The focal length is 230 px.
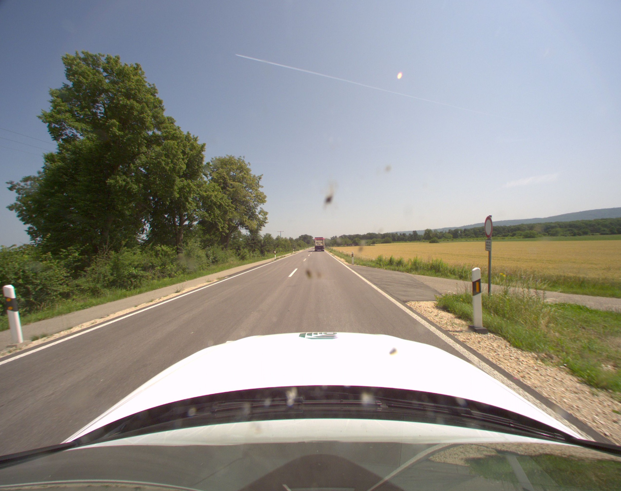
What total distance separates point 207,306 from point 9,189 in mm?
37994

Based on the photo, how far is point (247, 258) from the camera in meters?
31.2

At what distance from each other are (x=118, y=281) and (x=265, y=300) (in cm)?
907

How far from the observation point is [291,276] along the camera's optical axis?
11622 millimetres

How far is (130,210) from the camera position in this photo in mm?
15822

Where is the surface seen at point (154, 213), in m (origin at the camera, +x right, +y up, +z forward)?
(-15.97, 2.96, 23.11)

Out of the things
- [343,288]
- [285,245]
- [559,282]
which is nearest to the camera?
[343,288]

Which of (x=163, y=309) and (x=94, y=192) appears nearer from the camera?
(x=163, y=309)

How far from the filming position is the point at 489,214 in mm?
6258

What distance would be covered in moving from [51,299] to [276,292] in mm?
8249

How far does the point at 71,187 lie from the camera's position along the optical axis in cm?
1514

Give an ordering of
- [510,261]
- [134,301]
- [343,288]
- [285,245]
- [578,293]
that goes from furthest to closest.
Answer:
[285,245]
[510,261]
[578,293]
[134,301]
[343,288]

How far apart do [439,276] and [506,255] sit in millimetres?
20999

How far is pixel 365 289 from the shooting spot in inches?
310

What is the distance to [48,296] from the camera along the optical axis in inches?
320

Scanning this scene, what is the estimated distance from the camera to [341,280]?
32.8ft

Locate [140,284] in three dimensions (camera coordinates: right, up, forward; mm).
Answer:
(-9021, -2078, 12049)

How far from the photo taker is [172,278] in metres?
14.5

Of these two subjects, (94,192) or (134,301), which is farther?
(94,192)

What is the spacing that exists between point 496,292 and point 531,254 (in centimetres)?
2969

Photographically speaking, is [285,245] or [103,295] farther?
[285,245]

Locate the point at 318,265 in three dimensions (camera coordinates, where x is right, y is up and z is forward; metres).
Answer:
(0.27, -1.60, 18.10)

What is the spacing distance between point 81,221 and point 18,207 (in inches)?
1047
